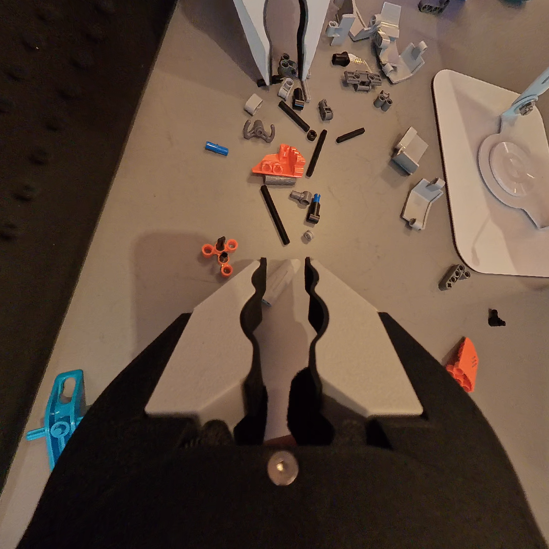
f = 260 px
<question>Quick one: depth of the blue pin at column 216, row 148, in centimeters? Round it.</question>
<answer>around 19 centimeters</answer>
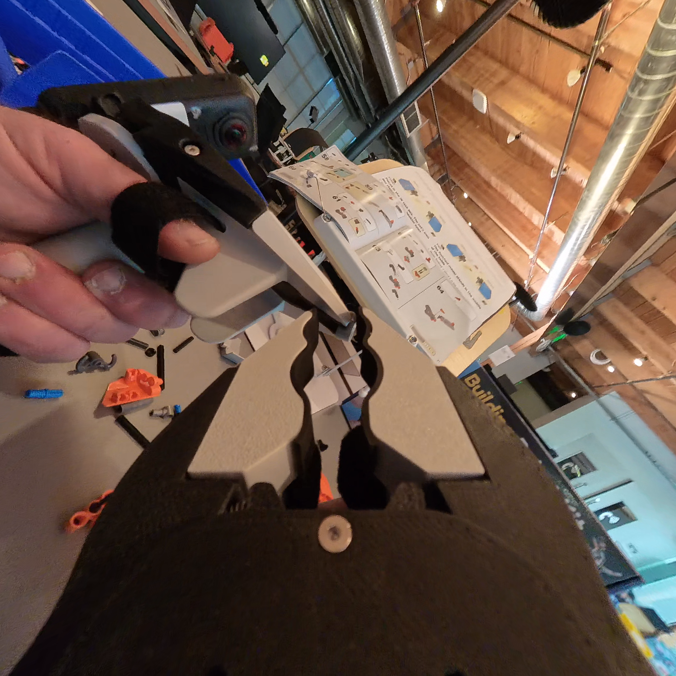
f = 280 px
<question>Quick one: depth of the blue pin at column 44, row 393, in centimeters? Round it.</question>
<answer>around 17 centimeters</answer>
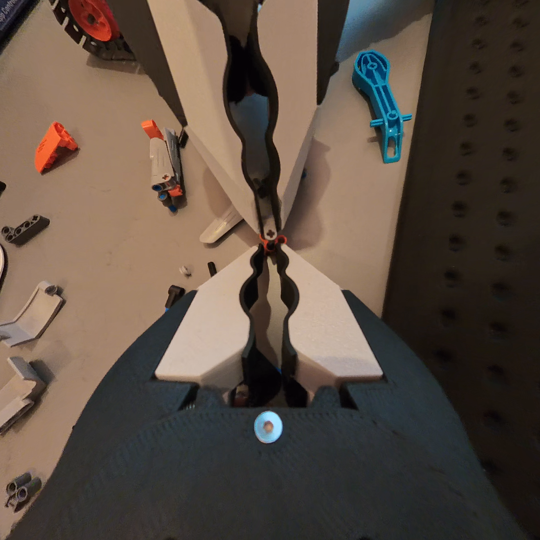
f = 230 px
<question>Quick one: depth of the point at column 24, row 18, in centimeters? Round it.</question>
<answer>around 25 centimeters</answer>
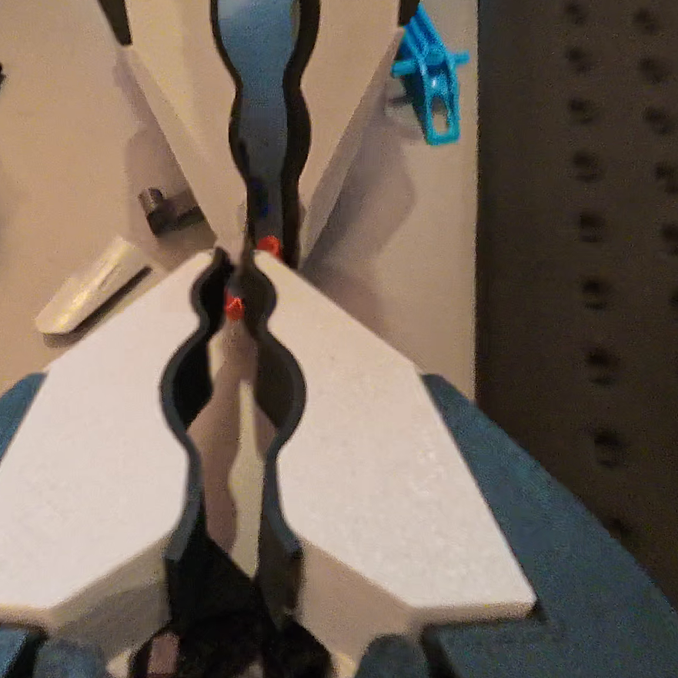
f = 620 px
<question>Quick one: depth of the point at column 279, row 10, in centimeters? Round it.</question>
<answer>around 24 centimeters</answer>
